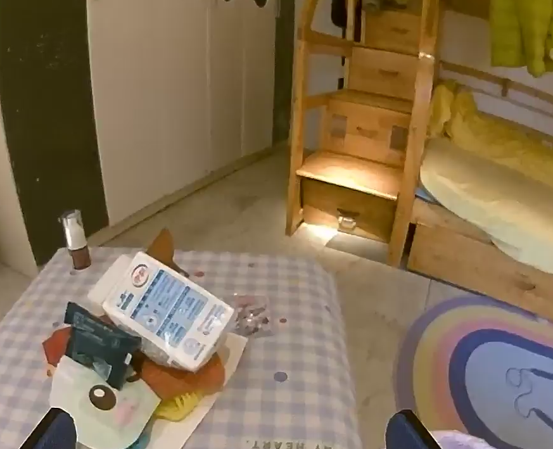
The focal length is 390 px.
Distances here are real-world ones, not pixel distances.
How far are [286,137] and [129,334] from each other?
2.74 m

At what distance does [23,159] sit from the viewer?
106.8cm

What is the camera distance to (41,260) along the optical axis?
1214 mm

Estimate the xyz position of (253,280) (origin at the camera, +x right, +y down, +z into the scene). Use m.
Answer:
(-0.034, 0.081, 0.563)

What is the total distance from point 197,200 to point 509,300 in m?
1.50

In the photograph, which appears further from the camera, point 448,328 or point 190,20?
point 190,20

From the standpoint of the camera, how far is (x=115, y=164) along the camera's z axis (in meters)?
1.47

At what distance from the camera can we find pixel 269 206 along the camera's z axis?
1.91 metres

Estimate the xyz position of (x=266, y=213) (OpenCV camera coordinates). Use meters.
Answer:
(-0.047, -0.051, 1.841)

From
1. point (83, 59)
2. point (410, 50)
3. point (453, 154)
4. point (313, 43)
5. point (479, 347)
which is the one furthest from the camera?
point (410, 50)

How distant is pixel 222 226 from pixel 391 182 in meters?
0.74

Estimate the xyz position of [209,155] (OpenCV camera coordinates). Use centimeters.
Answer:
(-35.1, -38.3, 209.4)

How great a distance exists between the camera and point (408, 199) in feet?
4.46

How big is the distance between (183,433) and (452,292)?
1.27m

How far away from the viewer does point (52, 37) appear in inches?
40.76

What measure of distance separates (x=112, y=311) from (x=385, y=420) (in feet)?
2.48

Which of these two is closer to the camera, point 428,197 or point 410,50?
point 428,197

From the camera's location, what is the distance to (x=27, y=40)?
37.48 inches

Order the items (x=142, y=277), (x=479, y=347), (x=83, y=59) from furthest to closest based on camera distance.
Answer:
(x=83, y=59) > (x=479, y=347) > (x=142, y=277)

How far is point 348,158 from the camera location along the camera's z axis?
1745 mm

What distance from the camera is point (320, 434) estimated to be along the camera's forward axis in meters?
0.33

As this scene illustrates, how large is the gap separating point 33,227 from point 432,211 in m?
1.39

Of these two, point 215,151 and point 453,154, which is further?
point 215,151
